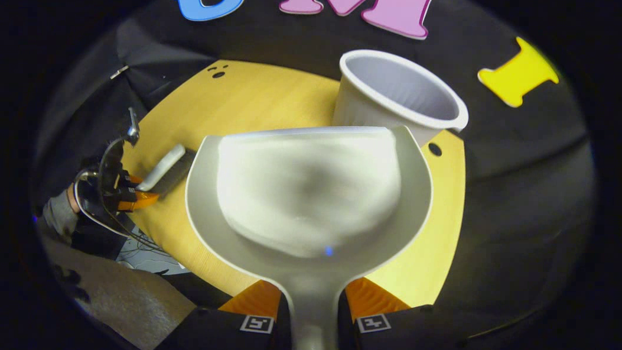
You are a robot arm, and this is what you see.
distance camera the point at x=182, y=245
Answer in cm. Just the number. 31.0
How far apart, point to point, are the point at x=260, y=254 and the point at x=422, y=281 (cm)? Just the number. 38.5
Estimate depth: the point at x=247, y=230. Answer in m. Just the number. 0.154
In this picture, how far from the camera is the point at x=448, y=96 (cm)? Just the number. 26.1
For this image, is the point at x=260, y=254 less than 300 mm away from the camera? yes
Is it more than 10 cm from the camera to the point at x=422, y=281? yes
